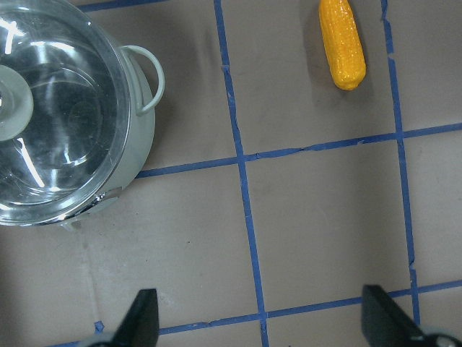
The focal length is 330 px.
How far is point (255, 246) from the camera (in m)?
0.493
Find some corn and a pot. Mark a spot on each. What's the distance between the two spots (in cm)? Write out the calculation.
Corn: pixel (342, 43), depth: about 43.9 cm
Pot: pixel (77, 101), depth: about 42.6 cm
Offset in the image plane: about 35.2 cm
Depth offset = 43.9 - 42.6 = 1.3 cm
Distance = sqrt(offset in the image plane^2 + depth offset^2) = sqrt(35.2^2 + 1.3^2) = 35.2 cm
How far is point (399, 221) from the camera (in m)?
0.498
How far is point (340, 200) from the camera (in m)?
0.492
